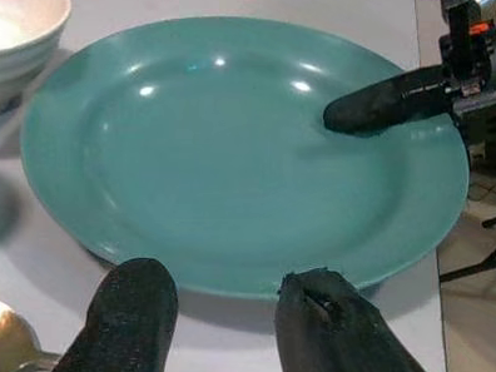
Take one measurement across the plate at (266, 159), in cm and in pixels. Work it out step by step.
Actual size ≈ 22.8 cm
Edges: (21, 137), (468, 178)
Apparent size = √((468 - 21)² + (178 - 137)²) = 449 px
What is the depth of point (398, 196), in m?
0.263
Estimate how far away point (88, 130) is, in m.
0.306
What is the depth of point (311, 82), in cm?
33.6
